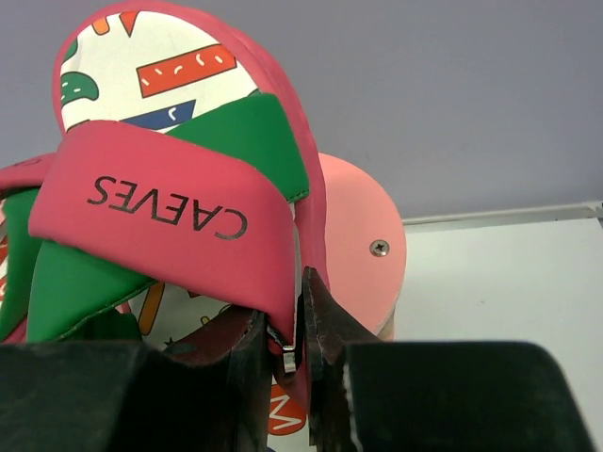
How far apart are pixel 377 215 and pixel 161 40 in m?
0.156

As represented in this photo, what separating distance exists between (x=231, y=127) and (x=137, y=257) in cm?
5.2

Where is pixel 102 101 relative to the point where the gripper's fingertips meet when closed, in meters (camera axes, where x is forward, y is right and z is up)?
(0.003, -0.078, 0.072)

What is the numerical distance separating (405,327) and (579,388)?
23.3 cm

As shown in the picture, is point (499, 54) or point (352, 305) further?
point (499, 54)

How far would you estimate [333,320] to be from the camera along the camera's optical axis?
90 mm

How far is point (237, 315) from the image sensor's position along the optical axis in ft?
0.310

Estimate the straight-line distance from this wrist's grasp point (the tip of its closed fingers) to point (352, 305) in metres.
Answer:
0.076

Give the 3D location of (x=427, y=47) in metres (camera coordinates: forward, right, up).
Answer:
(0.391, 0.131, 0.192)

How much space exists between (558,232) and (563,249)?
1.27 inches

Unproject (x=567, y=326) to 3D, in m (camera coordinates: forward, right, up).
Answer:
(0.532, 0.382, -0.141)

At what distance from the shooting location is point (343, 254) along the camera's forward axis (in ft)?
0.760

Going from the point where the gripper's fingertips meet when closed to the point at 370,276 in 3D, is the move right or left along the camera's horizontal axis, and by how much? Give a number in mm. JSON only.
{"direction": "right", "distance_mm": 45}

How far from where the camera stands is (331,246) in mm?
236

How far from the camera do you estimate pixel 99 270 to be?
10.7 centimetres

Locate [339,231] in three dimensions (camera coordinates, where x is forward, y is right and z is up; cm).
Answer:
(24.1, 2.3, -0.2)

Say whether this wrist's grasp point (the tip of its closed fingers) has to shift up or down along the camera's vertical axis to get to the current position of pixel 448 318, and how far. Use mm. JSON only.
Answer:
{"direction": "down", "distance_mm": 119}

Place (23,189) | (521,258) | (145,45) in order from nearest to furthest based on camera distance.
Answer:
(145,45) < (23,189) < (521,258)

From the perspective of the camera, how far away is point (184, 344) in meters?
0.076

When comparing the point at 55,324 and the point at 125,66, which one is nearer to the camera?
the point at 55,324

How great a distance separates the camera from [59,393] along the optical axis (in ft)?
0.103

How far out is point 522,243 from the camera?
2.017 ft

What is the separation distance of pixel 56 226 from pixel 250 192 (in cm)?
5.5

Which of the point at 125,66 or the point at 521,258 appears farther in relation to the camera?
the point at 521,258

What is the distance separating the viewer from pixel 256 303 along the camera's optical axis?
0.101 meters

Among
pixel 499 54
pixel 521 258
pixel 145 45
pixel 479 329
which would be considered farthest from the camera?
pixel 521 258

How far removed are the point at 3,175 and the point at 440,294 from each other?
0.561 metres
